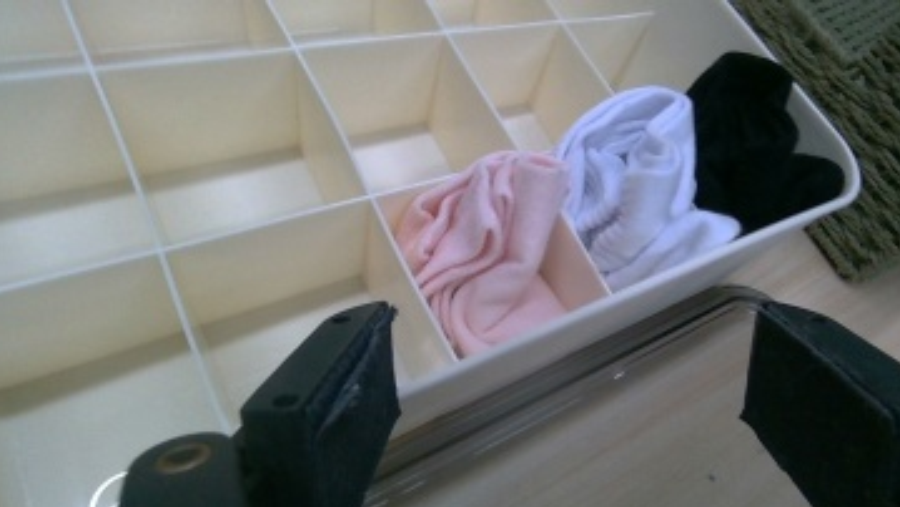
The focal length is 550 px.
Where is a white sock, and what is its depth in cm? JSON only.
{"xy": [640, 189], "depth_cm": 16.4}
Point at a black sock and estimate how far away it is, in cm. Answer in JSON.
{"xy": [753, 139], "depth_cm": 20.5}
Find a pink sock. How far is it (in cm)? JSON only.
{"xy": [490, 252], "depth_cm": 16.7}
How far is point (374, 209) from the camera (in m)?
0.163
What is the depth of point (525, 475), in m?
0.191
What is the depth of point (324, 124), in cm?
17.9
